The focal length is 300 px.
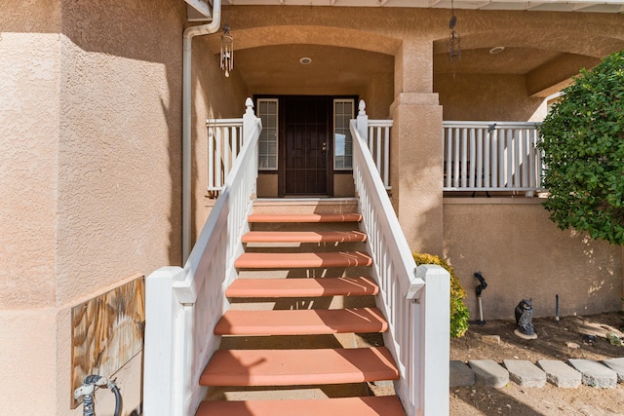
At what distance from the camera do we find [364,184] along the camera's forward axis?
303cm

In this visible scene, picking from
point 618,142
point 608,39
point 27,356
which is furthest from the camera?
point 608,39

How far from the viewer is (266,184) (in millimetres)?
6289

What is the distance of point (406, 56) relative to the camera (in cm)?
344

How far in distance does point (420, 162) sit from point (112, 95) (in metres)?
2.93

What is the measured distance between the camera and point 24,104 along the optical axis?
5.32 ft

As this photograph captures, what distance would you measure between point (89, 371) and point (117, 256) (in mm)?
700

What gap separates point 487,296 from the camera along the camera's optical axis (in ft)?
11.7

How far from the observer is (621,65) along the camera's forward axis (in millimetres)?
2883

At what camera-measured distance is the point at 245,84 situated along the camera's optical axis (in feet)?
19.3

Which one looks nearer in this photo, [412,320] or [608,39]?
[412,320]

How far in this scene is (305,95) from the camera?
6.28 m

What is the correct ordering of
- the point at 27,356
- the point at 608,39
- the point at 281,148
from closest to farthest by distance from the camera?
1. the point at 27,356
2. the point at 608,39
3. the point at 281,148

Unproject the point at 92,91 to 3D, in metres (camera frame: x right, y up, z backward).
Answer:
(-1.38, 0.73, -1.87)

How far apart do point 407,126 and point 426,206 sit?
935 mm

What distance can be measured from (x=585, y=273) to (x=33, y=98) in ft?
17.9

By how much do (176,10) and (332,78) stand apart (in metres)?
3.30

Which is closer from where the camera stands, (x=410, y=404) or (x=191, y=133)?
(x=410, y=404)

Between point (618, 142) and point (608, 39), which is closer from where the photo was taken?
point (618, 142)

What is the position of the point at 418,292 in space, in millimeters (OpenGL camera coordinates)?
(551, -438, -1540)

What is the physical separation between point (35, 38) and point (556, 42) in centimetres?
511

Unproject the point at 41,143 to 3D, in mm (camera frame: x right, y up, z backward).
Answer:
(-1481, 352, -1633)

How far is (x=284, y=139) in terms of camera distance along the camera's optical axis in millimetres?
6312
